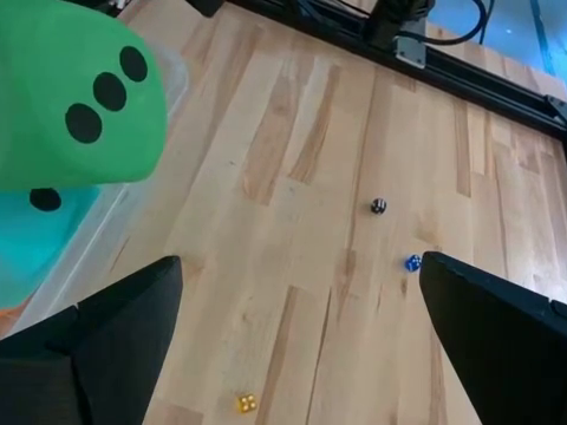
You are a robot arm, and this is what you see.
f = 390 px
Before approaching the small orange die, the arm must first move 0.03 metres left and 0.21 metres down.
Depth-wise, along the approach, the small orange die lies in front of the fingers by 0.16 metres.
